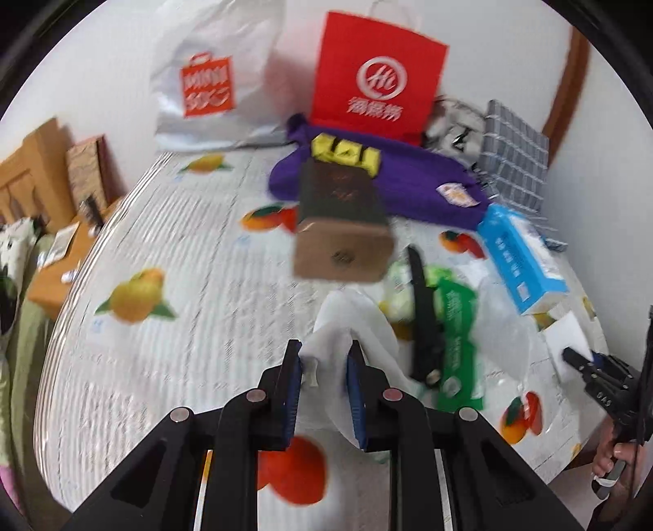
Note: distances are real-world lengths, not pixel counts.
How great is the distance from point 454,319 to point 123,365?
286mm

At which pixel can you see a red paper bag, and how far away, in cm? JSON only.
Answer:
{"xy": [376, 78], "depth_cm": 32.1}

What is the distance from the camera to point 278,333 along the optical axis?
191 mm

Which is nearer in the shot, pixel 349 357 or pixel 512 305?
pixel 349 357

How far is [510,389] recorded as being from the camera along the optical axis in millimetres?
184

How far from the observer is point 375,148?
418 mm

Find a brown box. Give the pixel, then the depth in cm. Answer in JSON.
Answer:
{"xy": [343, 229], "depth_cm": 18.5}

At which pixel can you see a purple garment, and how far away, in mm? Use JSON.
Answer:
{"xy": [408, 180], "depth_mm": 382}

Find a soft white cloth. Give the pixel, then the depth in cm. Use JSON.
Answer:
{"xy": [347, 327], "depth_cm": 11.5}

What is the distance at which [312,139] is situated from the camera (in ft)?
1.168

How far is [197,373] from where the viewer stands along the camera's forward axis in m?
0.159

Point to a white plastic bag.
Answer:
[212,78]

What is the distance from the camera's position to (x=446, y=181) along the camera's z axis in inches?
16.14

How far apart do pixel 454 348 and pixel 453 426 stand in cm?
14.8

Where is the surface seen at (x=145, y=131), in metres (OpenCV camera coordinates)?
(-0.440, -0.380, 0.422)

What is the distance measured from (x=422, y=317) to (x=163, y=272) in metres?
0.241

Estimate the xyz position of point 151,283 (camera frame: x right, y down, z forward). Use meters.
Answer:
(-0.160, -0.001, 0.196)

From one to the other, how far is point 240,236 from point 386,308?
0.532 feet

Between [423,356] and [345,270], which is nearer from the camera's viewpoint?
[423,356]

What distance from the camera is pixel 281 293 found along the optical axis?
215 millimetres

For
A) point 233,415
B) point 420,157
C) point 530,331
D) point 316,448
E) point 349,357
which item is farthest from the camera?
point 420,157

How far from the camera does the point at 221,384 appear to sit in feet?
0.519
